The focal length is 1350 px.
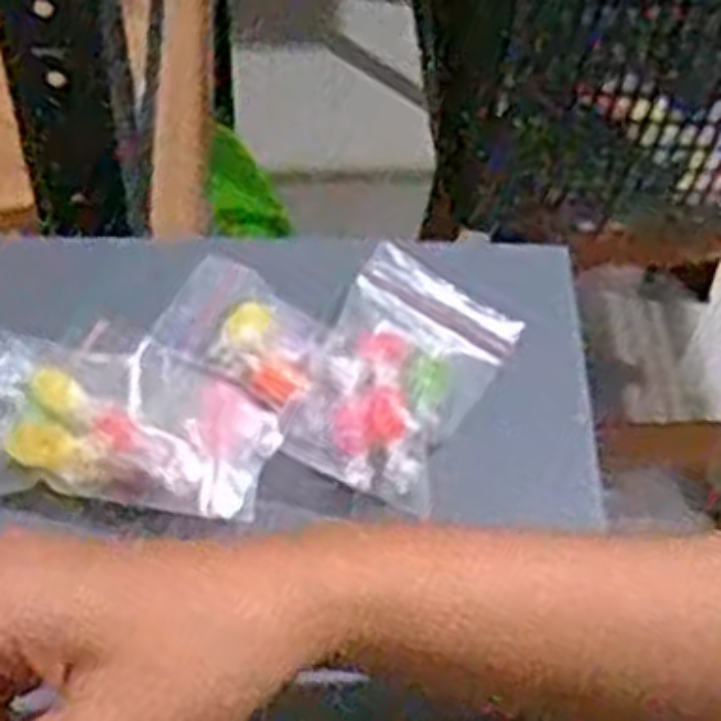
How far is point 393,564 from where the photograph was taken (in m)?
0.330

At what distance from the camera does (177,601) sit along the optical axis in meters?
0.311

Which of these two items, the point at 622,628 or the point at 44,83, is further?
the point at 44,83

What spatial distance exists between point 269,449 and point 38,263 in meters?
0.132

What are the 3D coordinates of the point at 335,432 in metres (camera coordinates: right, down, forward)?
(-0.008, 0.024, 0.442)

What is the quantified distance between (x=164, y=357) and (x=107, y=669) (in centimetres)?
16.0

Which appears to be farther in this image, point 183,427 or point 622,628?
point 183,427

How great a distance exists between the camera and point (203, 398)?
445mm

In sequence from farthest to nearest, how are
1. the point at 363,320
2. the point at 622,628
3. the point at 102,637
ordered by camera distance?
the point at 363,320
the point at 622,628
the point at 102,637

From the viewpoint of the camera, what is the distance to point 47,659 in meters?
0.308

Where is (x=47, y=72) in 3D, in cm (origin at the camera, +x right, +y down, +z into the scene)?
(-10.9, -10.1, 47.2)

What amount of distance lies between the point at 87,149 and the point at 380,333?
0.425ft

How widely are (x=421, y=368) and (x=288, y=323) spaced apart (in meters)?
0.048

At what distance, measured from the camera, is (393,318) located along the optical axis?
0.477m

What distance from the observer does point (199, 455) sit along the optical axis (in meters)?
0.435

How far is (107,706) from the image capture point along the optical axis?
11.89 inches

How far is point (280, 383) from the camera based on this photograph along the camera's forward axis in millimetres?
452

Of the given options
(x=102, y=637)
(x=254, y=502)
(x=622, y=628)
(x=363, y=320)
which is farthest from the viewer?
(x=363, y=320)

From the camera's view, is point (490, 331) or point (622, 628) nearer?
point (622, 628)

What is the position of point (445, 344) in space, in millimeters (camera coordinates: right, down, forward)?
(30, -5, 478)

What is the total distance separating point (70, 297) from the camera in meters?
0.492

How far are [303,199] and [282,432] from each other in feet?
5.095

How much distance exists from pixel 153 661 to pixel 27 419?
151mm
